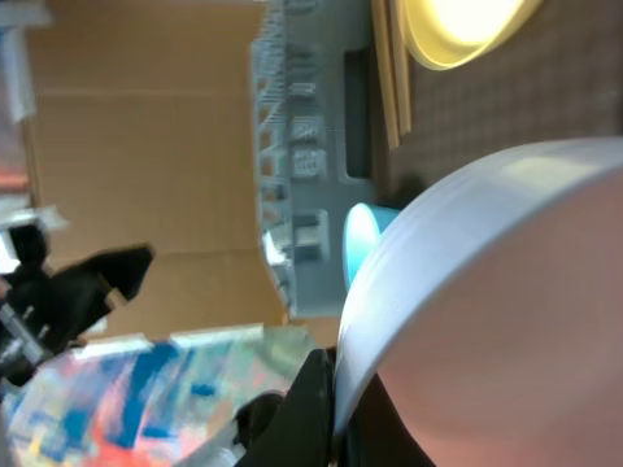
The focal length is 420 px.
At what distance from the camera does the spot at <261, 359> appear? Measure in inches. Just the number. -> 44.8
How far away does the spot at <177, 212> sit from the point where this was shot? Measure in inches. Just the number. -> 40.5
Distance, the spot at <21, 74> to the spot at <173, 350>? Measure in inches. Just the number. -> 28.5
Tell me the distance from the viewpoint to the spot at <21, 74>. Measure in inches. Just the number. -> 36.9
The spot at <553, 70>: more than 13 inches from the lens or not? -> nope
